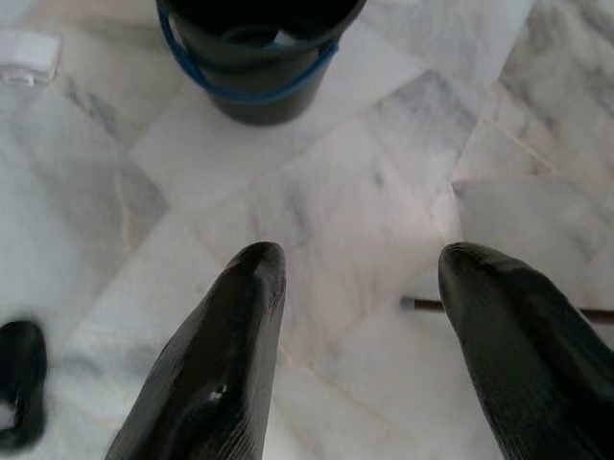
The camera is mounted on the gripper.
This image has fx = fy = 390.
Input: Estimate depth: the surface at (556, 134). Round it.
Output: 32 inches
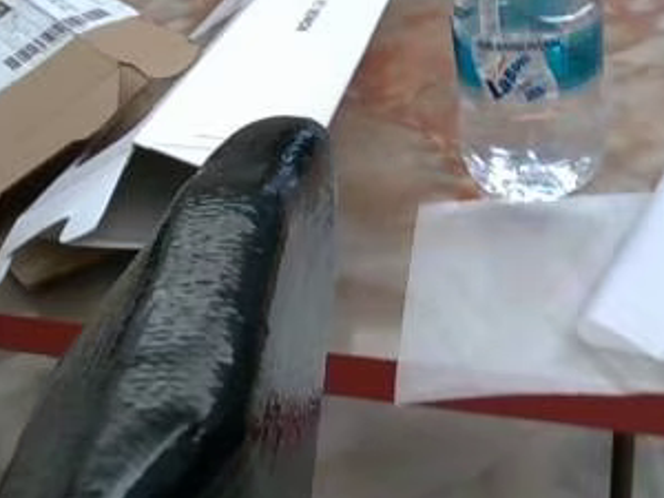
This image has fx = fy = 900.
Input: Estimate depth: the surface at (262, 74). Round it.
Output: 14 inches
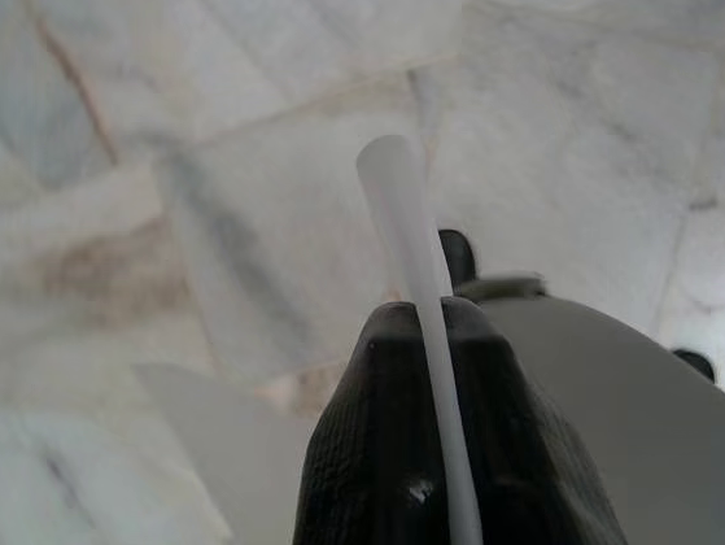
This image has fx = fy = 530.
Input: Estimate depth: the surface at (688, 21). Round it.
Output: 24 inches
